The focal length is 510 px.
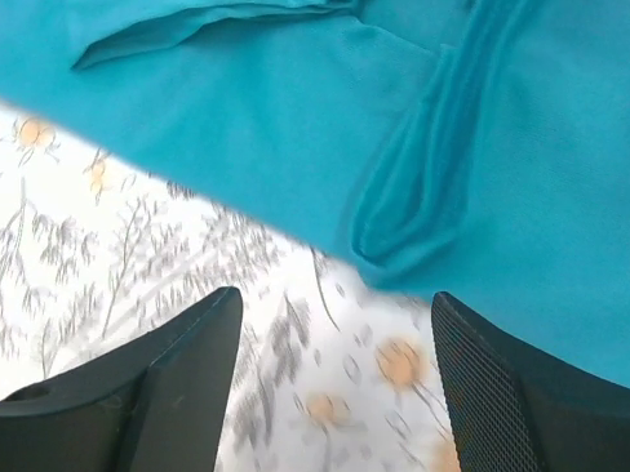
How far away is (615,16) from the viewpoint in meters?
0.191

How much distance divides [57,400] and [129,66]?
204 millimetres

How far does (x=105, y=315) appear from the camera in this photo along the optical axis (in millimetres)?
238

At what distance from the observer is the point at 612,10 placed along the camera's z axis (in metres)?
0.192

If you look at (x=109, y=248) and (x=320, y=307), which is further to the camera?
(x=109, y=248)

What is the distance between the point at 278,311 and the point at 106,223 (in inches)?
3.67

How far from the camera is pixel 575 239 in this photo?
0.192m

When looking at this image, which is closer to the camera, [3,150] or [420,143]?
[420,143]

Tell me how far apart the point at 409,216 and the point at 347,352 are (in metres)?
0.064

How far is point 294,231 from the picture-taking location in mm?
218

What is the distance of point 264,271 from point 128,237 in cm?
6.8

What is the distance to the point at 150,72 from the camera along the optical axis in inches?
9.31

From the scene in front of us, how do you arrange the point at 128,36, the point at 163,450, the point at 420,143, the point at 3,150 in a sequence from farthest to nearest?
the point at 3,150 > the point at 128,36 > the point at 420,143 > the point at 163,450

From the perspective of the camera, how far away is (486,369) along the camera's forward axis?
0.093m

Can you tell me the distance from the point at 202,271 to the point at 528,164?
14.6 cm

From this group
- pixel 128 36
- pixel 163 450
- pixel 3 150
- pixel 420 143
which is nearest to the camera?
pixel 163 450

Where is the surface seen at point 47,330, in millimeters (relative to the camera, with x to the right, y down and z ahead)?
(-127, 45, 243)

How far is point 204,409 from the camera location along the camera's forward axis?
0.380 feet

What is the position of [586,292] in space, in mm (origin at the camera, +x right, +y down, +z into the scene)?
(105, 22, 190)

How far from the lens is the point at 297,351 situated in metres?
0.218

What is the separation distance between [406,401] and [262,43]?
16.6 centimetres

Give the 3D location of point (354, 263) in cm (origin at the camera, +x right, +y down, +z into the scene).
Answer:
(1.6, 1.1, 20.8)

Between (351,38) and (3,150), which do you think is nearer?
(351,38)
